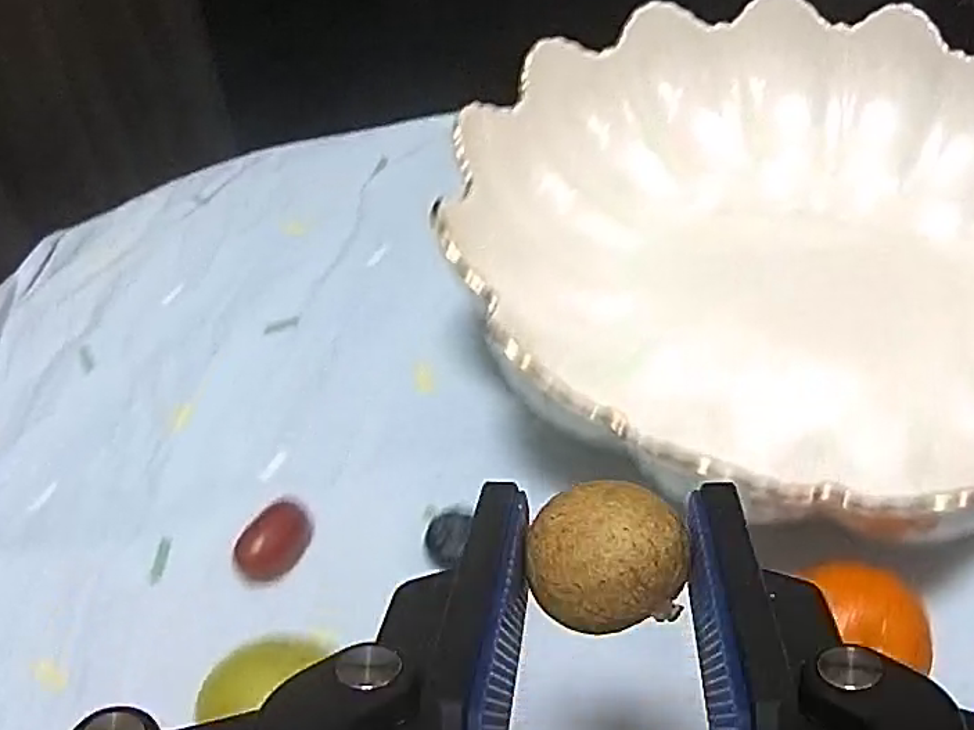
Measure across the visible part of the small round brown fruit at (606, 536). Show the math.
True size ≈ 2.1 cm
Edges: (606, 481), (606, 635)
Apparent size = 635 − 481 = 154 px
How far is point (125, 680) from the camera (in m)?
0.213
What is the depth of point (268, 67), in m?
0.643
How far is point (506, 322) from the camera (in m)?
0.248
